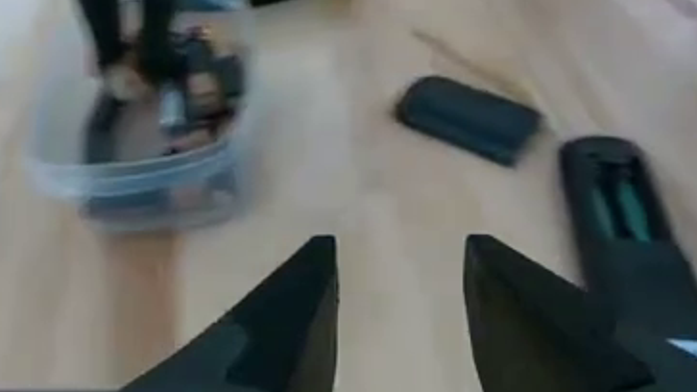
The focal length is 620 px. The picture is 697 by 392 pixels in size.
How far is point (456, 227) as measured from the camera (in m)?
0.264

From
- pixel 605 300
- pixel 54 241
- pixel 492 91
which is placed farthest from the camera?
pixel 492 91

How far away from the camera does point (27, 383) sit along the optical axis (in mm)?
220

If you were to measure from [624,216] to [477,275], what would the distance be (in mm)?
176

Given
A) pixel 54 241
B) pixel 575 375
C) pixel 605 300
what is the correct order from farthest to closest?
pixel 54 241 > pixel 605 300 > pixel 575 375

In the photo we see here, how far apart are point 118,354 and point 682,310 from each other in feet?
0.651

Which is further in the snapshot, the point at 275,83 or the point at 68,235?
the point at 275,83

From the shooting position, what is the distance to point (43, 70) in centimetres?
35.1

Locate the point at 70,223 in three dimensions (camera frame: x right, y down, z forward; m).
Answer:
(-0.121, 0.012, 0.271)

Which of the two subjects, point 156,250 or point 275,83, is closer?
point 156,250

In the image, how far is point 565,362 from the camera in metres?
0.068

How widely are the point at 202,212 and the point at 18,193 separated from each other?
8.9 cm

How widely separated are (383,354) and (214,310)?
6.6cm

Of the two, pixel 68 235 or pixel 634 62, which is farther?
pixel 634 62

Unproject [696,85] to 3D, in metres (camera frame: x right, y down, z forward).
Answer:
(0.184, -0.059, 0.326)

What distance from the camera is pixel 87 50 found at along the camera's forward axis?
14.35 inches

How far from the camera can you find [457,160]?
0.292 meters

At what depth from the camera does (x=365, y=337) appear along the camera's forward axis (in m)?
0.229

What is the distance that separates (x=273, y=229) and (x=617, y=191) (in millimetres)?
144

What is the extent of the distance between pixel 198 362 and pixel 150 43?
0.636 ft

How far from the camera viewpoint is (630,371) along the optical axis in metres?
0.063

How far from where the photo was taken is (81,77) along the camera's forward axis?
34.5 centimetres

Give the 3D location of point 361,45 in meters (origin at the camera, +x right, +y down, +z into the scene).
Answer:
(0.008, -0.089, 0.361)
